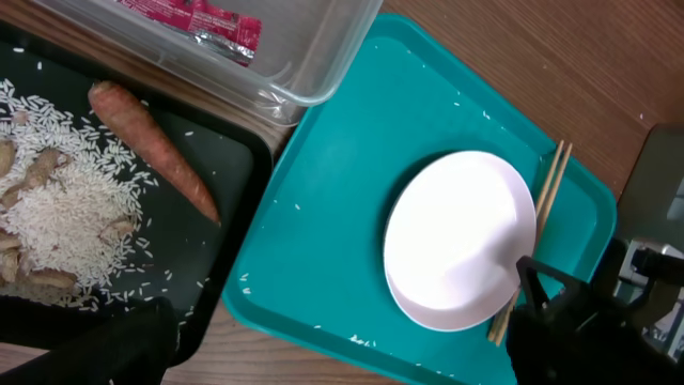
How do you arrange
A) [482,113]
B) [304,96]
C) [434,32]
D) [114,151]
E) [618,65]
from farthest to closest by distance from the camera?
[618,65]
[482,113]
[434,32]
[114,151]
[304,96]

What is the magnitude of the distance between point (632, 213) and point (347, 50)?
44.2 centimetres

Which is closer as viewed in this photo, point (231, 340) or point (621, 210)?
point (231, 340)

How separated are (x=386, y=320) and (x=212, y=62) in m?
0.284

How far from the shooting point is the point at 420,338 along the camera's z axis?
1.225 ft

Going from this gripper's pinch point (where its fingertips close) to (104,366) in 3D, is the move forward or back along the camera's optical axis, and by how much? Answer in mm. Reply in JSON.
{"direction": "back", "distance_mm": 27}

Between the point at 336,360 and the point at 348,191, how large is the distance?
0.170 metres

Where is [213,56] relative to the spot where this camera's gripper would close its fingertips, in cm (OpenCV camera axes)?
(-7.5, -11.4, 10.5)

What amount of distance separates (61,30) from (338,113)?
207mm

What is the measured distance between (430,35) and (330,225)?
0.634ft

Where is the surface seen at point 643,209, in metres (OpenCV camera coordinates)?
(0.371, 0.019, 0.425)

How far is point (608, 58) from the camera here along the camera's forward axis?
411 millimetres

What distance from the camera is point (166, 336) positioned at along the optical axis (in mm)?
91

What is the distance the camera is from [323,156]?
31.0cm

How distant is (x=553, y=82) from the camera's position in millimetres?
388

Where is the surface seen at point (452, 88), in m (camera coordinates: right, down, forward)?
(0.107, -0.104, 0.342)

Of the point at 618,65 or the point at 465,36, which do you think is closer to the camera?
the point at 465,36

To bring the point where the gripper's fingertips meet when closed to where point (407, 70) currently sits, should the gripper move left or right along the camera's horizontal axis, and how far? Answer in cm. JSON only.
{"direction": "right", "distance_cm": 6.1}

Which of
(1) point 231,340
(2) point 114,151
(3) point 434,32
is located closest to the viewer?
(2) point 114,151

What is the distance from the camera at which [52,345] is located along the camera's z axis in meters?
0.252

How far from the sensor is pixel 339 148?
1.032 feet

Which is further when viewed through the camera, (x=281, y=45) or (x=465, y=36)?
(x=465, y=36)

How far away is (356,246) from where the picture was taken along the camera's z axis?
0.333 metres

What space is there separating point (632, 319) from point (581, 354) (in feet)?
0.966

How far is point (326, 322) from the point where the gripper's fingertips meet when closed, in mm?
255

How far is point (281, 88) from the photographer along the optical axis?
0.657 feet

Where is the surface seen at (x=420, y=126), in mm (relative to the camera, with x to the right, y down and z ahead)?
(74, -65, 337)
